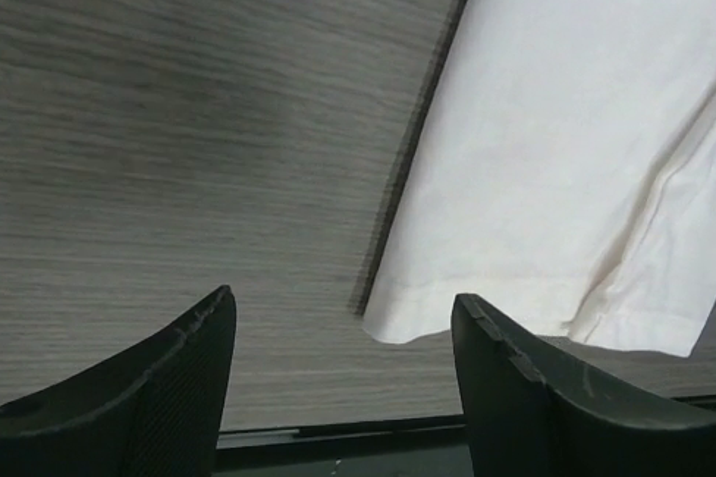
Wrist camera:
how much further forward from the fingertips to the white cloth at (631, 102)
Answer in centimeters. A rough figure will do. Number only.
12
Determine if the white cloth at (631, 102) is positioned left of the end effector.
No
